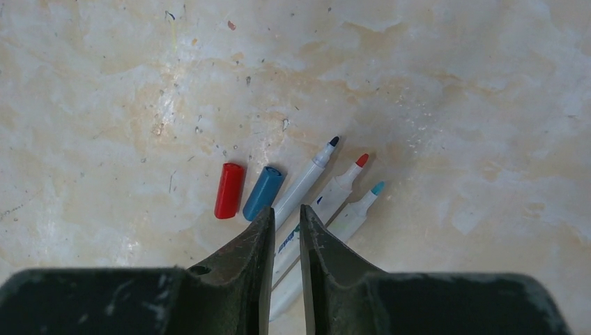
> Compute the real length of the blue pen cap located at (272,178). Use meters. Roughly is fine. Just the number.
0.03
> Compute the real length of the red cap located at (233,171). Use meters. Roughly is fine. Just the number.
0.03
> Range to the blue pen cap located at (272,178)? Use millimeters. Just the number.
164
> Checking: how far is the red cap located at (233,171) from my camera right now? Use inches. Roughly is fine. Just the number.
7
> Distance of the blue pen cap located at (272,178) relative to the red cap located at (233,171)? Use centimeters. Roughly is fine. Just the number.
2
